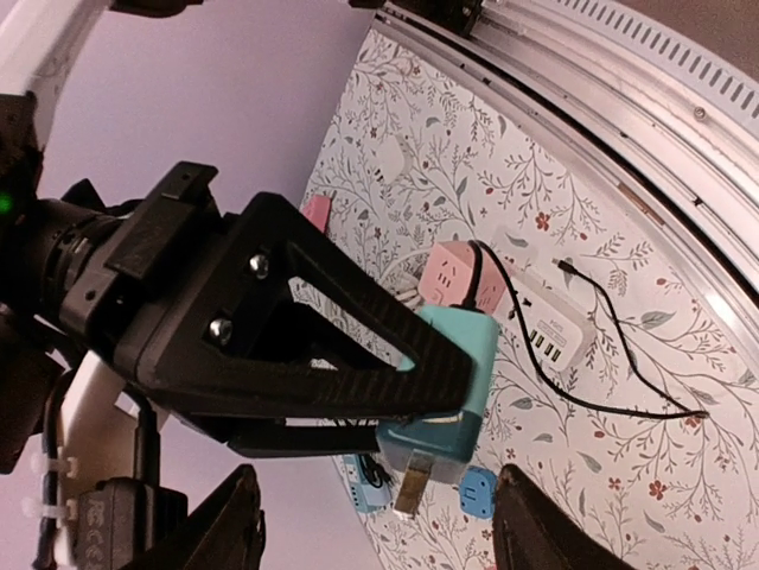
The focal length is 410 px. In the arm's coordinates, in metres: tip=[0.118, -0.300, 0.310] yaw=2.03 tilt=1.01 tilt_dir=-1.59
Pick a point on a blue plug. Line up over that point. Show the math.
Blue plug: at (478, 483)
Where the gripper would land: (423, 471)
Gap right in the picture: about -0.206 m (measured parallel to the ground, though from here the point appears right of the landing spot)
Gap up in the picture: about -0.208 m
Picture right, in the arm's axes = (cos(yaw), sin(yaw)) = (cos(2.03), sin(2.03)) = (-0.443, 0.896)
Picture up, in the arm's axes = (-sin(yaw), cos(yaw)) = (-0.896, -0.443)
Move = gap right * picture right + gap up * picture up = -0.206 * (-0.443, 0.896) + (-0.208) * (-0.896, -0.443) = (0.278, -0.092) m
Target = tip + move = (0.118, -0.300) + (0.278, -0.092) = (0.396, -0.392) m
Length of the move = sqrt(0.278^2 + (-0.092)^2) = 0.293 m
Already lined up (within 0.02 m)? 0.293 >= 0.02, so no
